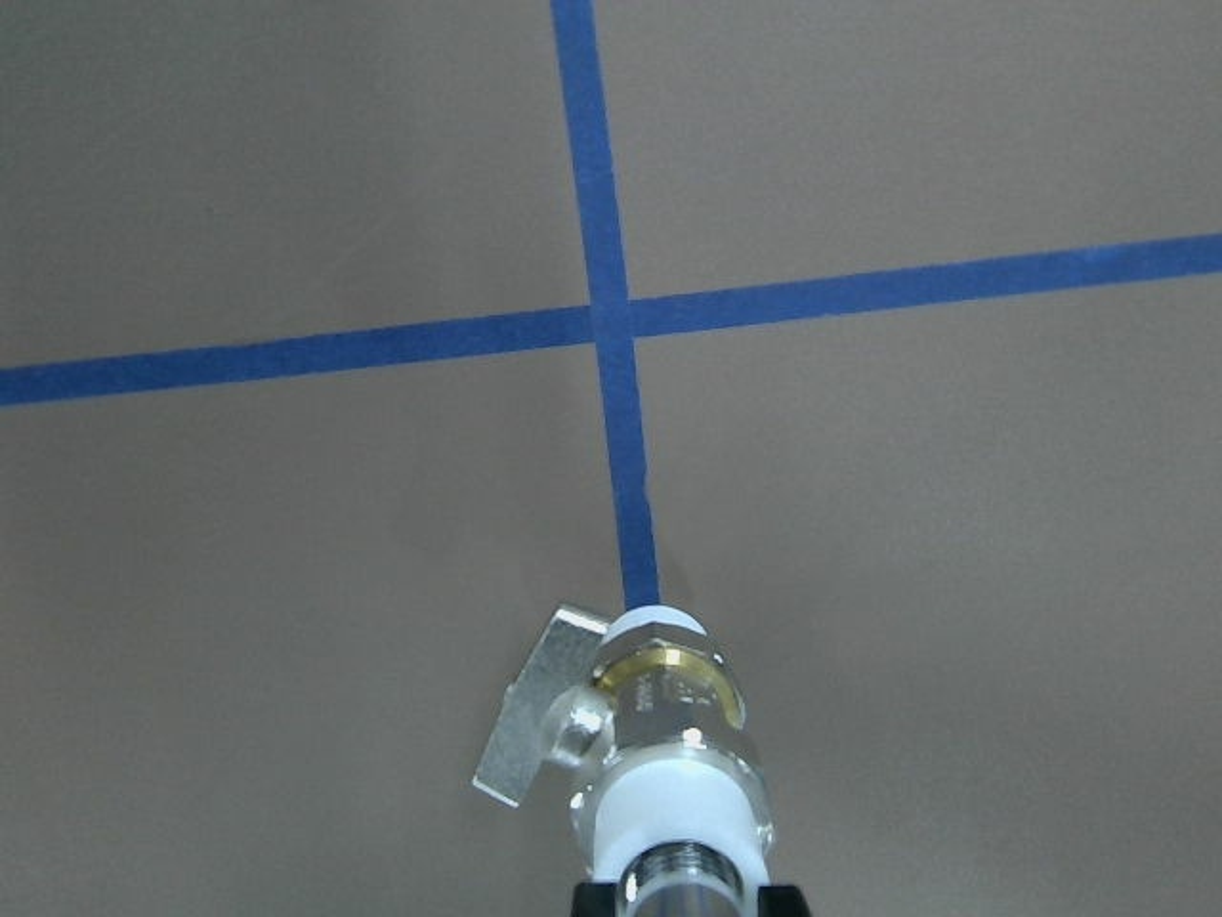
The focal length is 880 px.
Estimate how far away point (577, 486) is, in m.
0.24
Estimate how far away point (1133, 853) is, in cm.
26.8
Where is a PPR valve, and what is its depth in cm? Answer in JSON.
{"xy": [631, 702], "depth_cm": 20.2}
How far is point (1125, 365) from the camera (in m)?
0.23
